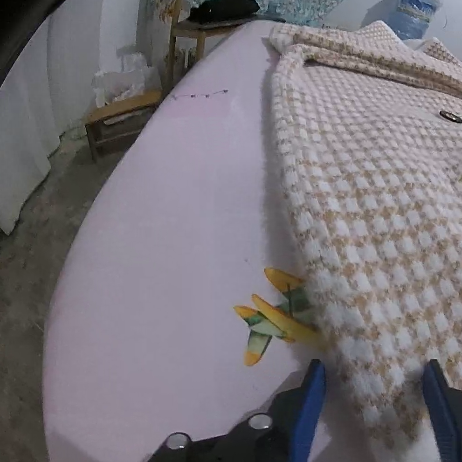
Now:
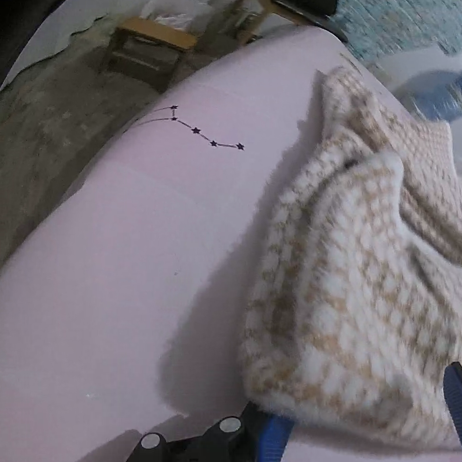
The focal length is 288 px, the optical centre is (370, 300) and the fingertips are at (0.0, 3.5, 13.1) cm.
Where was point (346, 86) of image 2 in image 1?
[285, 32]
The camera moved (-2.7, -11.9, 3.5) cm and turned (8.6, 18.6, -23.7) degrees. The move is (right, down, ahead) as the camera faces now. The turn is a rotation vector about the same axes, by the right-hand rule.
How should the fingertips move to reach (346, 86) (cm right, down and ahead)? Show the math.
Same point in image 1: (285, 32)
Lens distortion: too large to triangulate
Depth by eye ≈ 21.7 cm
Right of the camera ≈ -2.2 cm
Down from the camera ≈ -20.3 cm
From the fingertips = (right, down, depth) − fingertips = (-2.2, -20.3, 21.7) − (0.0, 3.5, 13.1) = (-2.2, -23.8, 8.6) cm
If I closed now, would that point be between the fingertips? no
